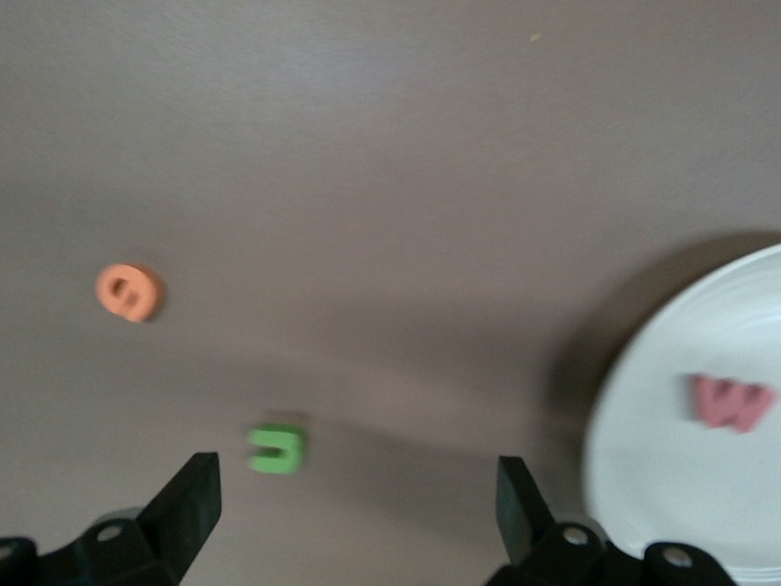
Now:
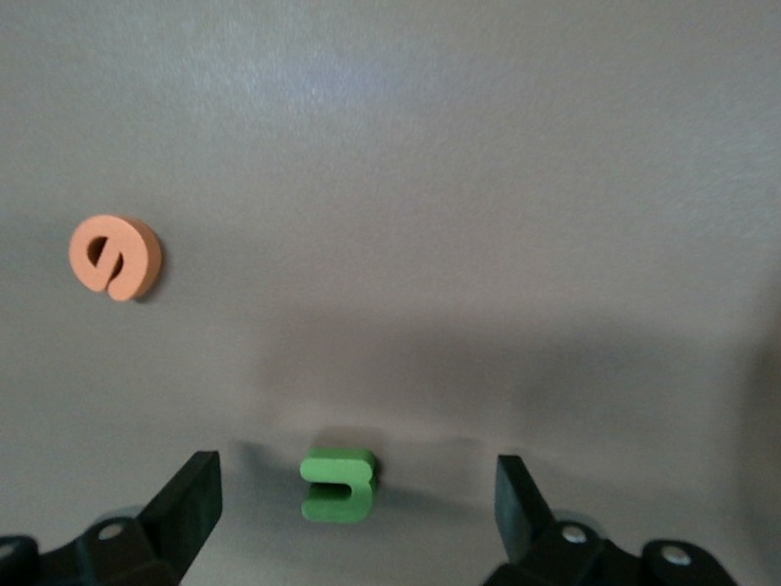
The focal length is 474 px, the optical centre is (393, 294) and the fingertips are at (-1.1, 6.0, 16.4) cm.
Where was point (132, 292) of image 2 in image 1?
[142, 316]
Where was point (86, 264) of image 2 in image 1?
[109, 297]
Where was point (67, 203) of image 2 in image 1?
[95, 253]
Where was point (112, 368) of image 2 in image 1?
[127, 367]
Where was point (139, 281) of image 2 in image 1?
[147, 308]
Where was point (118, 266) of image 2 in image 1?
[132, 298]
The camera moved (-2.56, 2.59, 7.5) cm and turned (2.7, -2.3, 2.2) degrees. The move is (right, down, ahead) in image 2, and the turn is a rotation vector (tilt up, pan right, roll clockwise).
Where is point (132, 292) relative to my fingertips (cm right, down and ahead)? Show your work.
Same point in image 1: (142, 316)
Lens distortion: small
With the camera's turn undone = (142, 316) rotated by (-2.7, 2.3, -2.2) degrees = (166, 347)
Disparity in y = 347 − 292 = 55 px
Pixels from centre = 347 − 294 = 53 px
Depth = (focal length × move down − pixels from centre × move ahead) ÷ disparity = (474 × 2.59 − 53 × 7.5) ÷ 55 = (1227.66 − 397.5) ÷ 55 = 830.16 ÷ 55 = 15.1 cm
Right of the camera = (x − centre x) × depth ÷ focal length = (132 − 393) × 15.1 ÷ 474 = -8.3 cm
Down from the camera = (y − centre y) × depth ÷ focal length = (292 − 294) × 15.1 ÷ 474 = -0.1 cm
From the fingertips = (right, down, depth) − fingertips = (-8.3, -0.1, 15.1) − (-1.1, 6.0, 16.4) = (-7.2, -6.1, -1.3) cm
Would the fingertips close on that exact spot? no
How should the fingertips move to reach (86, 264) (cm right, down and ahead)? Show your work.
Same point in image 1: (109, 297)
Lens distortion: small
With the camera's turn undone = (109, 297) rotated by (-2.7, 2.3, -2.2) degrees = (134, 329)
Disparity in y = 329 − 264 = 65 px
Pixels from centre = 329 − 294 = 35 px
Depth = (focal length × move down − pixels from centre × move ahead) ÷ disparity = (474 × 2.59 − 35 × 7.5) ÷ 65 = (1227.66 − 262.5) ÷ 65 = 965.16 ÷ 65 = 14.8 cm
Right of the camera ≈ -9.7 cm
Down from the camera ≈ -1.0 cm
From the fingertips = (right, down, depth) − fingertips = (-9.7, -1.0, 14.8) − (-1.1, 6.0, 16.4) = (-8.6, -7.0, -1.6) cm
Would the fingertips close on that exact spot? no
